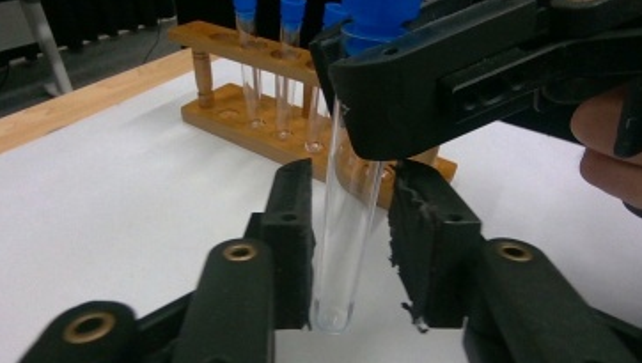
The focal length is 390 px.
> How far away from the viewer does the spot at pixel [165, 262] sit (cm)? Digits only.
23.5
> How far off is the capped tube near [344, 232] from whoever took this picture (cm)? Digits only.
10.2
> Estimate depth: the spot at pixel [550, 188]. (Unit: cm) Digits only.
31.6
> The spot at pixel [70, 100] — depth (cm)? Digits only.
41.8
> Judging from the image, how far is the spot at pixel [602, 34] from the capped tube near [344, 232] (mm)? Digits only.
75
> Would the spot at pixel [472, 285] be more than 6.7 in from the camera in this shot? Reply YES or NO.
NO
